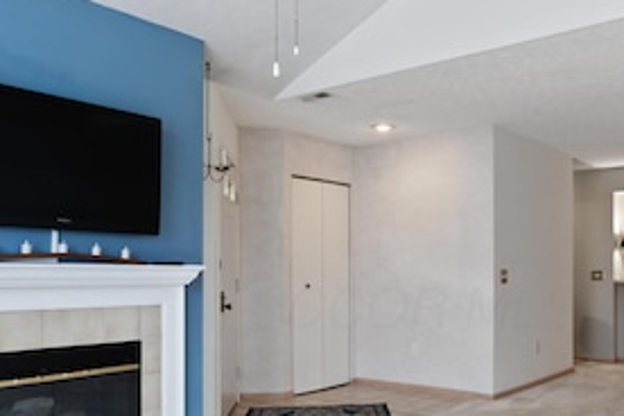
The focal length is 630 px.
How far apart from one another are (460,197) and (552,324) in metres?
1.92

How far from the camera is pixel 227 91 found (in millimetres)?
5266

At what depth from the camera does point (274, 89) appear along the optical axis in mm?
5168

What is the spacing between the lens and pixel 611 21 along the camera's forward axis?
3.30m

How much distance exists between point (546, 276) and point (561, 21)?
351cm

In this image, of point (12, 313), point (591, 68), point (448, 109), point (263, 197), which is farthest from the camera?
point (263, 197)

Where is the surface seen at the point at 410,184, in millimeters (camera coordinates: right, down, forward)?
(1026, -224, 6351)

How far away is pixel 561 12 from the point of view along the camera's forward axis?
138 inches

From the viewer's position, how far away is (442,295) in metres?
5.92

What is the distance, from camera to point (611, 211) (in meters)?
7.54

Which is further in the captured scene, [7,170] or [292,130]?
[292,130]

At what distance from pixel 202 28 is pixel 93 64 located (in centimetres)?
69

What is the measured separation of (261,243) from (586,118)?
10.4 ft

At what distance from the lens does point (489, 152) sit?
570 cm

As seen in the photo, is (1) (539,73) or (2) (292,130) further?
(2) (292,130)

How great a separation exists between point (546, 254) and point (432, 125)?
190cm

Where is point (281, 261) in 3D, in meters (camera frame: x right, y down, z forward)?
(-0.24, 0.53, 6.13)

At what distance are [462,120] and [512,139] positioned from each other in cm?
69

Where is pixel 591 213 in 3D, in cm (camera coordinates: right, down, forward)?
(366, 5, 779)

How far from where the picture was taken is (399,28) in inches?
171

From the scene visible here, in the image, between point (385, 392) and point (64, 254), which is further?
point (385, 392)

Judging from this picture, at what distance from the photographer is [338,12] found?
4.29 meters

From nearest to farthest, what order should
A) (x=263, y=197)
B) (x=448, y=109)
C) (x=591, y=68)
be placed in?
1. (x=591, y=68)
2. (x=448, y=109)
3. (x=263, y=197)
